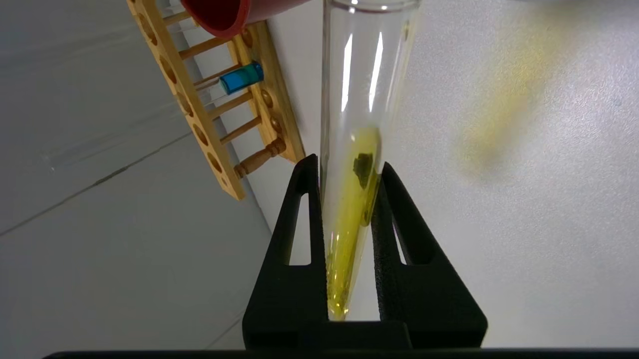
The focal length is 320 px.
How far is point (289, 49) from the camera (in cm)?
26.7
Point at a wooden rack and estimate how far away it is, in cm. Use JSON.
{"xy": [251, 48], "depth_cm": 28.4}
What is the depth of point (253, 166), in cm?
32.5
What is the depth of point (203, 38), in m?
0.391
